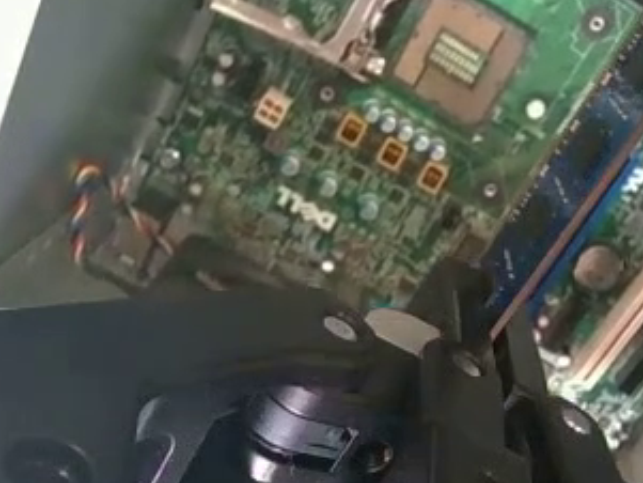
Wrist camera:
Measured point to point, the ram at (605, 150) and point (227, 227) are 0.25 metres apart.
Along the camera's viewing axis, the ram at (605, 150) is 0.13 metres out.
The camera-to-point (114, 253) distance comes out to 0.32 metres.
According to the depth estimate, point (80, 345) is 0.09 metres from the camera.
